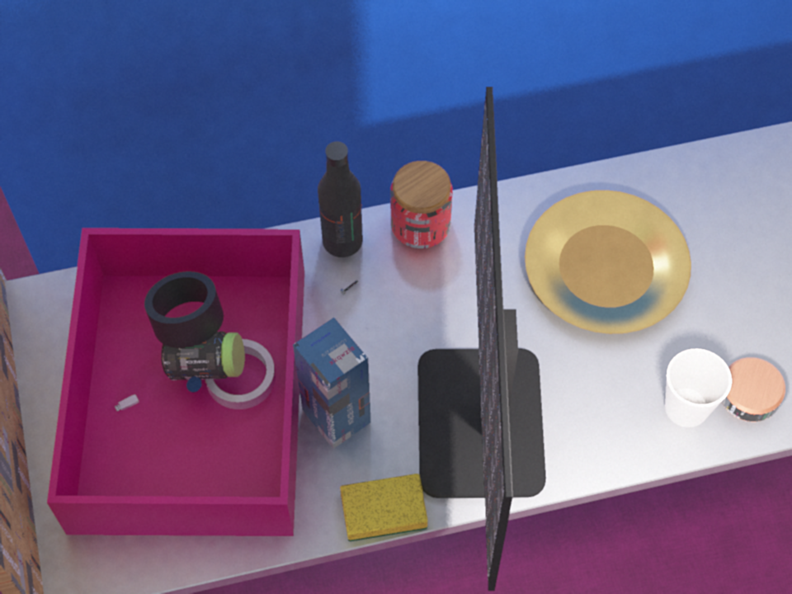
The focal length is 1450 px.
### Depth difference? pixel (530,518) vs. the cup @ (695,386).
That's about 0.77 m.

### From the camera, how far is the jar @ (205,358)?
Estimated at 1.93 m.

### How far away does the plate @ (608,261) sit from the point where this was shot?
The plate @ (608,261) sits about 2.10 m away.

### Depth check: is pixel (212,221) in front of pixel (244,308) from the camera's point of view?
no

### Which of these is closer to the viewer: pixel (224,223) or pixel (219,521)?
The nearer one is pixel (219,521).

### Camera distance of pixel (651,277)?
The depth is 2.09 m.

